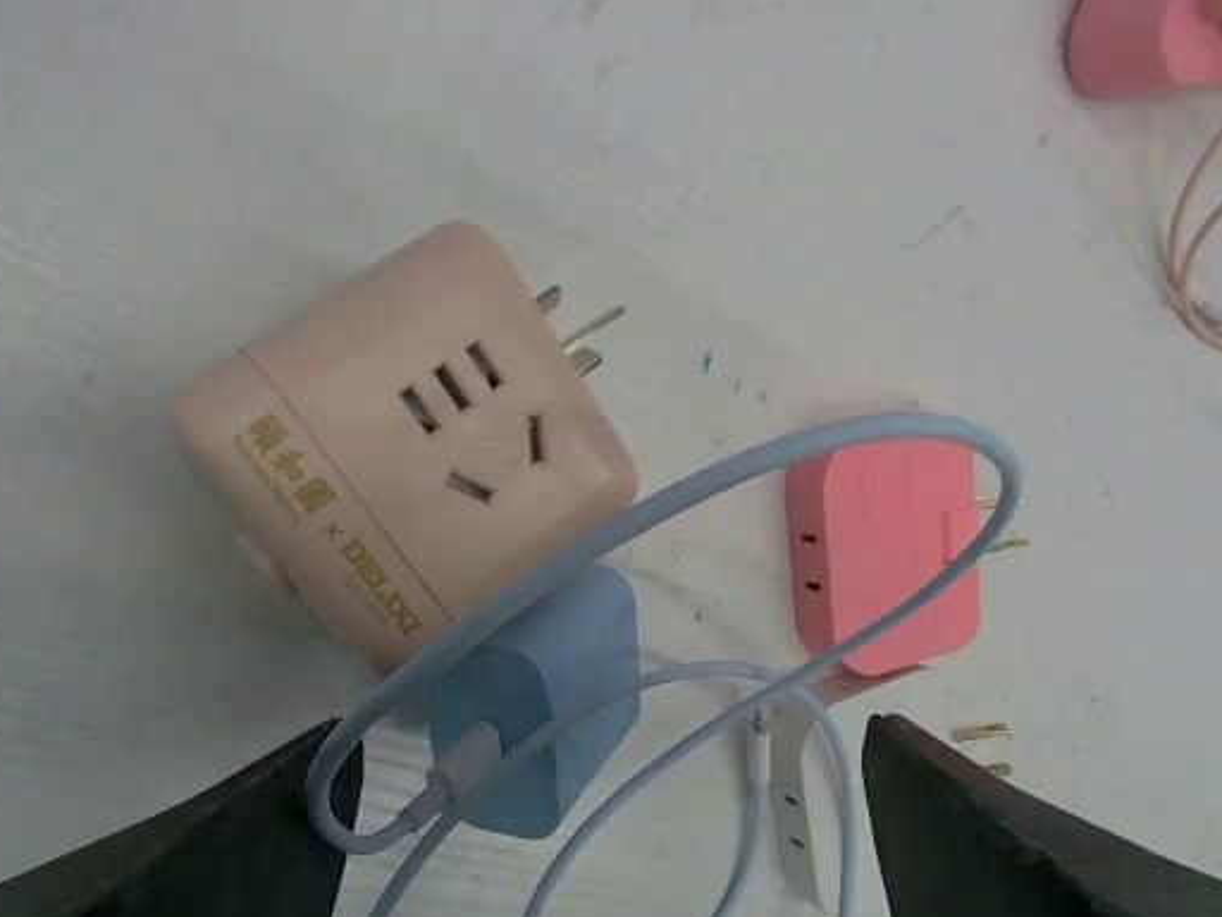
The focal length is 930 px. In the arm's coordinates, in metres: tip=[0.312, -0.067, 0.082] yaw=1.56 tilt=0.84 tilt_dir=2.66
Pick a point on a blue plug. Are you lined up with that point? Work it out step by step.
Blue plug: pixel (574, 650)
Spot straight below the gripper: (585, 711)
Offset right in the picture ≈ -0.001 m
Offset up in the picture ≈ 0.010 m
Picture right, in the arm's axes = (cos(yaw), sin(yaw)) = (cos(1.56), sin(1.56)) = (0.011, 1.000)
Picture up, in the arm's axes = (-sin(yaw), cos(yaw)) = (-1.000, 0.011)
Move = offset right · picture right + offset up · picture up = -0.001 · (0.011, 1.000) + 0.010 · (-1.000, 0.011) = (-0.010, -0.001) m
Target = tip + move = (0.312, -0.067) + (-0.010, -0.001) = (0.302, -0.068) m
Length of the move = √((-0.010)² + (-0.001)²) = 0.010 m
Lined up (within 0.02 m)? 0.010 < 0.02, so yes
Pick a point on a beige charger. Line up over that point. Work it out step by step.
Beige charger: pixel (404, 447)
Spot straight below the gripper: (585, 711)
Offset right in the picture ≈ -0.028 m
Offset up in the picture ≈ 0.045 m
Picture right, in the arm's axes = (cos(yaw), sin(yaw)) = (cos(1.56), sin(1.56)) = (0.011, 1.000)
Picture up, in the arm's axes = (-sin(yaw), cos(yaw)) = (-1.000, 0.011)
Move = offset right · picture right + offset up · picture up = -0.028 · (0.011, 1.000) + 0.045 · (-1.000, 0.011) = (-0.045, -0.028) m
Target = tip + move = (0.312, -0.067) + (-0.045, -0.028) = (0.267, -0.095) m
Length of the move = √((-0.045)² + (-0.028)²) = 0.053 m
Lined up before moving (within 0.02 m)? 0.053 ≥ 0.02, so no
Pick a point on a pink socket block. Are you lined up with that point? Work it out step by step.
Pink socket block: pixel (1132, 44)
Spot straight below the gripper: (585, 711)
Offset right in the picture ≈ 0.180 m
Offset up in the picture ≈ 0.159 m
Picture right, in the arm's axes = (cos(yaw), sin(yaw)) = (cos(1.56), sin(1.56)) = (0.011, 1.000)
Picture up, in the arm's axes = (-sin(yaw), cos(yaw)) = (-1.000, 0.011)
Move = offset right · picture right + offset up · picture up = 0.180 · (0.011, 1.000) + 0.159 · (-1.000, 0.011) = (-0.157, 0.182) m
Target = tip + move = (0.312, -0.067) + (-0.157, 0.182) = (0.155, 0.115) m
Length of the move = √((-0.157)² + 0.182²) = 0.240 m
Lined up (within 0.02 m)? 0.240 ≥ 0.02, so no
